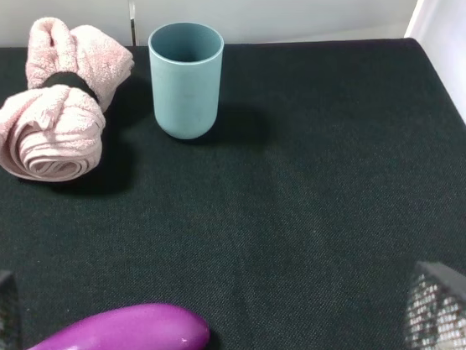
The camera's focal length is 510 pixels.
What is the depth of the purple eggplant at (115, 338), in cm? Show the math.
Actual size ≈ 11.2 cm
Edges: (47, 338), (209, 338)
Apparent size = 209 − 47 = 162 px
Depth = focal length × actual size ÷ apparent size = 510 × 11.2 ÷ 162 = 35.3 cm
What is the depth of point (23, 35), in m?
0.643
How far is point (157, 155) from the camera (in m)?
0.520
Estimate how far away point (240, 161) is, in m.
0.517
